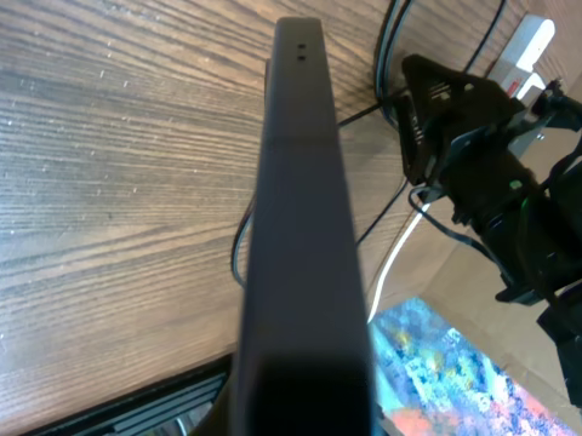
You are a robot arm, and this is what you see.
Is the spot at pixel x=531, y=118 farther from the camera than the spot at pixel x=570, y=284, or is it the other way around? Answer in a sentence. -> The spot at pixel x=531, y=118 is the farther one.
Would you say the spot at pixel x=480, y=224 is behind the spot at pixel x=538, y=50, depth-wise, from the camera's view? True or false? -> False.
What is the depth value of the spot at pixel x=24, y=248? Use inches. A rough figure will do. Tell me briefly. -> Somewhere near 9 inches.
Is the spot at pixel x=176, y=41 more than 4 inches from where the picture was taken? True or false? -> True.
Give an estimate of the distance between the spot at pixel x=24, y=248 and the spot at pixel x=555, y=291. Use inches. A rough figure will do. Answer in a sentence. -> I get 13 inches.
